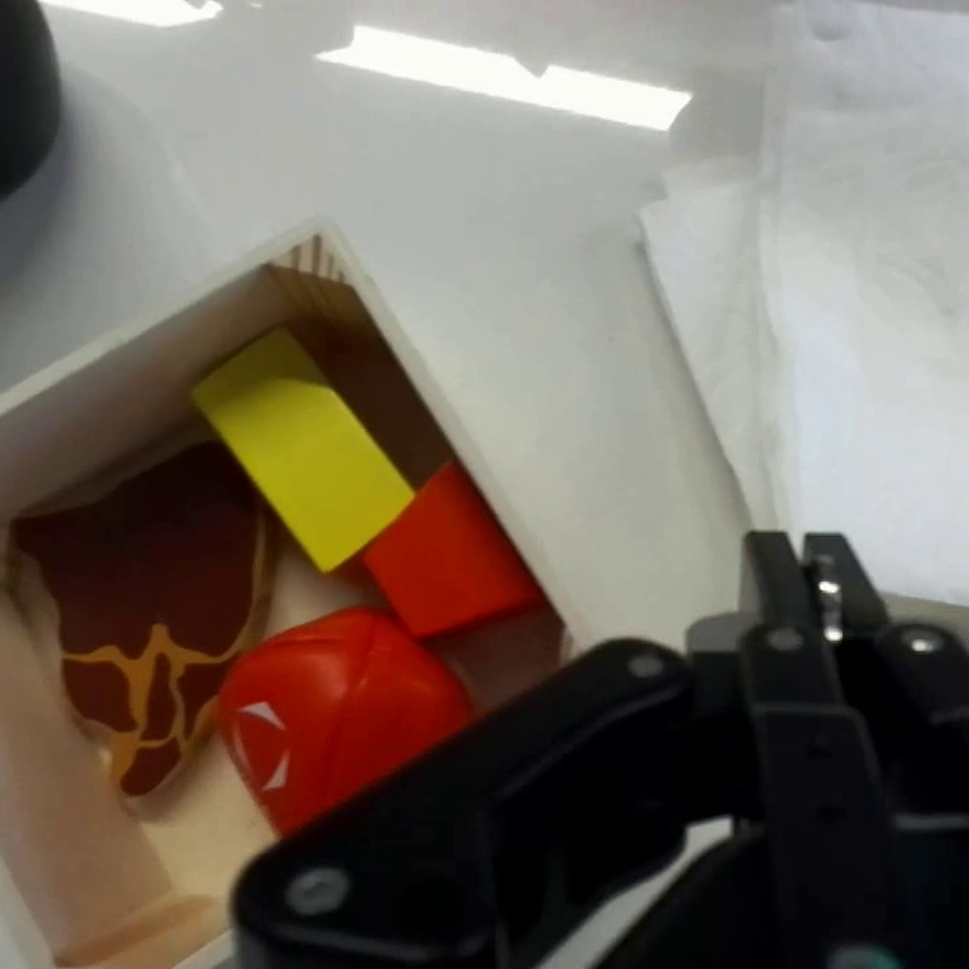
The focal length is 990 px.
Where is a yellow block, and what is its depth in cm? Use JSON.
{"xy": [327, 479], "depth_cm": 24.7}
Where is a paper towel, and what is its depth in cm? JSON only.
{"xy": [944, 291], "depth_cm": 27.7}
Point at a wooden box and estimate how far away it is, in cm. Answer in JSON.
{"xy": [112, 872], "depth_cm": 23.5}
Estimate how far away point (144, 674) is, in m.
0.257
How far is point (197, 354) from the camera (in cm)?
24.4
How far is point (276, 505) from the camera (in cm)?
24.6
